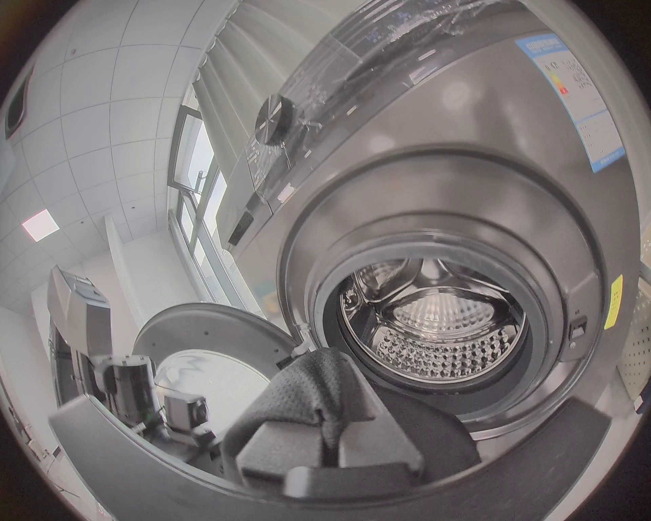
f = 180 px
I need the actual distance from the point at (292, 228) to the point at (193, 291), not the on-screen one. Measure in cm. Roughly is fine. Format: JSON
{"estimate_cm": 394}
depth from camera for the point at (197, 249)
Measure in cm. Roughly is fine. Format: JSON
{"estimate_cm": 285}
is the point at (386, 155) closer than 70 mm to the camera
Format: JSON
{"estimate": false}
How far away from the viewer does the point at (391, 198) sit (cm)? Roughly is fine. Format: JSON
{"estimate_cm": 15}
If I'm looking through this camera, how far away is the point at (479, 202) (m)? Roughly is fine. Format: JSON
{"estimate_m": 0.11}
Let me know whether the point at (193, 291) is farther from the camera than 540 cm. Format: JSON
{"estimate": false}
